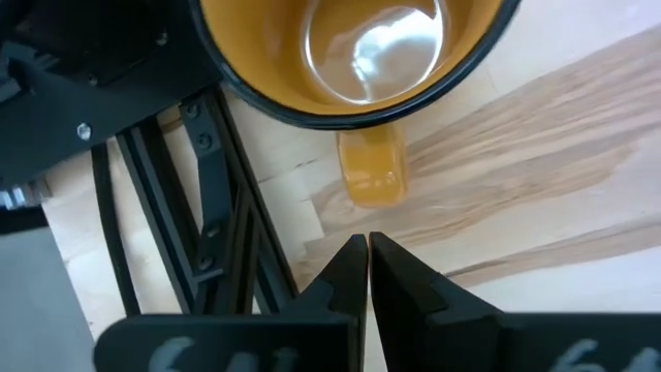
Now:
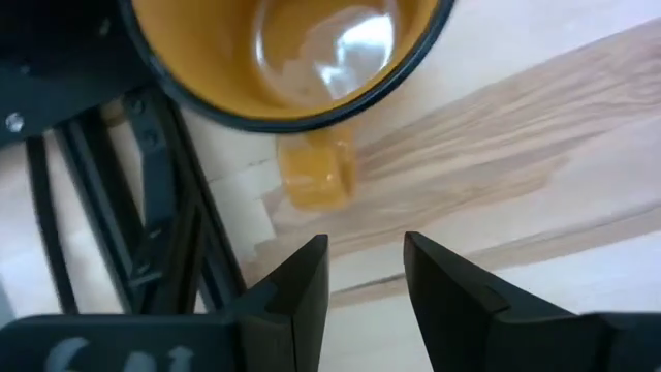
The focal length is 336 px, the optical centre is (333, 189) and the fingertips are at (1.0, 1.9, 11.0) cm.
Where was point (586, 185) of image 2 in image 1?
[655, 177]
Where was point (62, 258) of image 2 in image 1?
[123, 258]
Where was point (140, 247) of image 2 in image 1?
[200, 245]
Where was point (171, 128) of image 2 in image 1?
[224, 131]
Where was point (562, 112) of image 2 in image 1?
[627, 99]
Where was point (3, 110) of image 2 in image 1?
[74, 120]
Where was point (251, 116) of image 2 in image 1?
[312, 113]
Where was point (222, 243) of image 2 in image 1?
[273, 242]
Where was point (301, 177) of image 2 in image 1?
[357, 173]
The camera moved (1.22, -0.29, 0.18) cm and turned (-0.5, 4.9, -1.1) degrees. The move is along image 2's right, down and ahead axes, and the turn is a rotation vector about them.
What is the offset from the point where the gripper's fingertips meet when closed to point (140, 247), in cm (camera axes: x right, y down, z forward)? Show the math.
In image 1: (200, 245)
Lens distortion: small
Corrected for the turn = (200, 245) rotated by (0.5, -4.9, 1.1) degrees = (165, 241)
Parallax in x = 165 - 140 = 25 px
Pixels from centre = 165 - 333 = -168 px
Depth = (focal length * move right - pixels from centre * move ahead) / parallax = (336 * 1.22 - (-168) * 0.18) / 25 = (409.92 - (-30.24)) / 25 = 440.16 / 25 = 17.6 cm
Right of the camera = (x - centre x) * depth / focal length = (140 - 333) * 17.6 / 336 = -10.1 cm
Down from the camera = (y - centre y) * depth / focal length = (247 - 189) * 17.6 / 336 = 3.0 cm
Offset = (right, down, depth) - fingertips = (-10.1, 3.0, 17.6) - (1.0, 1.9, 11.0) = (-11.1, 1.1, 6.6) cm
Would closing now pinch that exact spot? no
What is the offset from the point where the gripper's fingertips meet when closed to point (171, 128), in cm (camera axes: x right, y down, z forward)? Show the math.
In image 1: (224, 131)
Lens distortion: small
Corrected for the turn = (224, 131) rotated by (0.5, -4.9, 1.1) degrees = (192, 124)
Parallax in x = 192 - 171 = 21 px
Pixels from centre = 192 - 333 = -141 px
Depth = (focal length * move right - pixels from centre * move ahead) / parallax = (336 * 1.22 - (-141) * 0.18) / 21 = (409.92 - (-25.38)) / 21 = 435.3 / 21 = 20.7 cm
Right of the camera = (x - centre x) * depth / focal length = (171 - 333) * 20.7 / 336 = -10.0 cm
Down from the camera = (y - centre y) * depth / focal length = (128 - 189) * 20.7 / 336 = -3.8 cm
Offset = (right, down, depth) - fingertips = (-10.0, -3.8, 20.7) - (1.0, 1.9, 11.0) = (-11.0, -5.7, 9.7) cm
Would closing now pinch that exact spot? no
